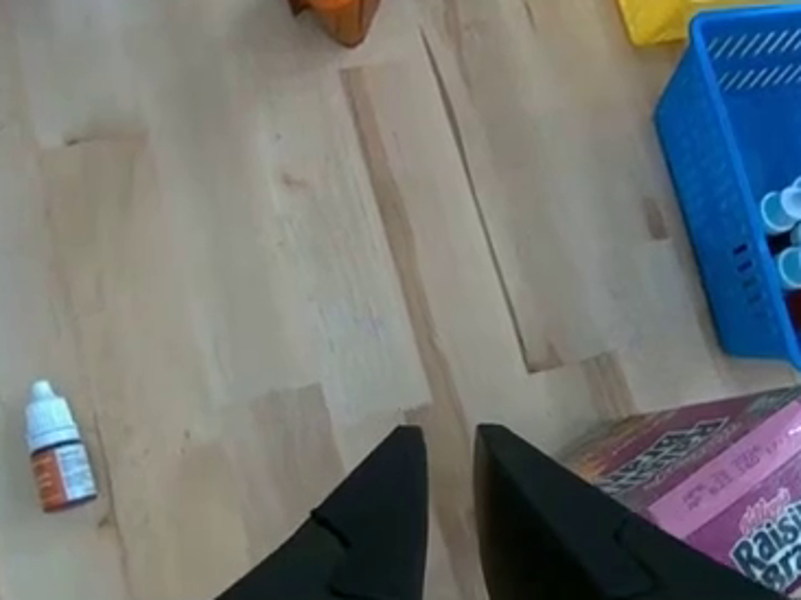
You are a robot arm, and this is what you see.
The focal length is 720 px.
**If the tiny dropper bottle seen at 57,445 switched sides relative to the gripper, would it end up on the camera's left?**
No.

**Of left or right, which half of the picture contains the part of the pink raisin-bran carton seen at 753,489?**
Right.

**Suppose the tiny dropper bottle seen at 57,445 were carried across to the other side of the gripper. Would the gripper then be to the left of it, as the camera sees it?**
Yes.

